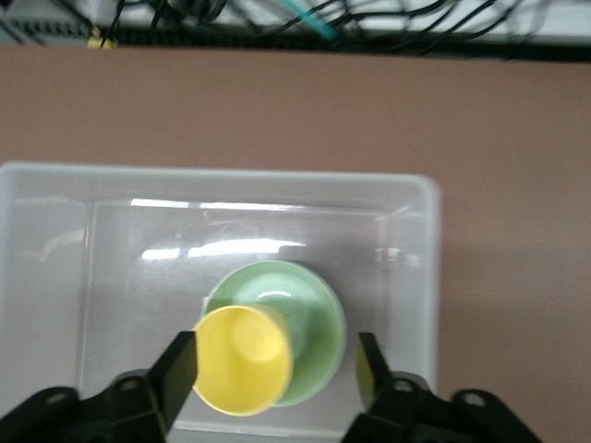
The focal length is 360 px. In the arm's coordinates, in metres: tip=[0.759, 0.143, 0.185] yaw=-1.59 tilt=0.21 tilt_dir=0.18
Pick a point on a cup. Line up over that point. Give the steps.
Cup: at (242, 370)
Spot straight below the gripper: (297, 312)
Error right in the picture ~ -0.047 m
Error up in the picture ~ -0.046 m
Picture right, in the arm's axes = (cos(yaw), sin(yaw)) = (cos(-1.59), sin(-1.59)) = (-0.019, -1.000)
Picture up, in the arm's axes = (-sin(yaw), cos(yaw)) = (1.000, -0.019)
Move = error right * picture right + error up * picture up = -0.047 * (-0.019, -1.000) + (-0.046) * (1.000, -0.019) = (-0.045, 0.048) m
New position = tip + move = (0.759, 0.143) + (-0.045, 0.048) = (0.714, 0.191) m
Distance to move = sqrt((-0.045)**2 + 0.048**2) = 0.066 m
Already lined up (within 0.02 m)? 0.066 >= 0.02, so no
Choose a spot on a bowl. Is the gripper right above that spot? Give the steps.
Bowl: at (316, 318)
Spot straight below the gripper: (297, 312)
Error right in the picture ~ 0.018 m
Error up in the picture ~ -0.006 m
Picture right, in the arm's axes = (cos(yaw), sin(yaw)) = (cos(-1.59), sin(-1.59)) = (-0.019, -1.000)
Picture up, in the arm's axes = (-sin(yaw), cos(yaw)) = (1.000, -0.019)
Move = error right * picture right + error up * picture up = 0.018 * (-0.019, -1.000) + (-0.006) * (1.000, -0.019) = (-0.006, -0.018) m
New position = tip + move = (0.759, 0.143) + (-0.006, -0.018) = (0.753, 0.125) m
Distance to move = sqrt((-0.006)**2 + (-0.018)**2) = 0.019 m
Lined up (within 0.02 m)? 0.019 < 0.02, so yes
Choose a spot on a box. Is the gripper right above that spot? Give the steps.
Box: at (223, 174)
Spot straight below the gripper: (297, 312)
Error right in the picture ~ -0.047 m
Error up in the picture ~ 0.111 m
Picture right, in the arm's axes = (cos(yaw), sin(yaw)) = (cos(-1.59), sin(-1.59)) = (-0.019, -1.000)
Picture up, in the arm's axes = (-sin(yaw), cos(yaw)) = (1.000, -0.019)
Move = error right * picture right + error up * picture up = -0.047 * (-0.019, -1.000) + 0.111 * (1.000, -0.019) = (0.112, 0.045) m
New position = tip + move = (0.759, 0.143) + (0.112, 0.045) = (0.871, 0.188) m
Distance to move = sqrt(0.112**2 + 0.045**2) = 0.121 m
Lined up (within 0.02 m)? 0.121 >= 0.02, so no
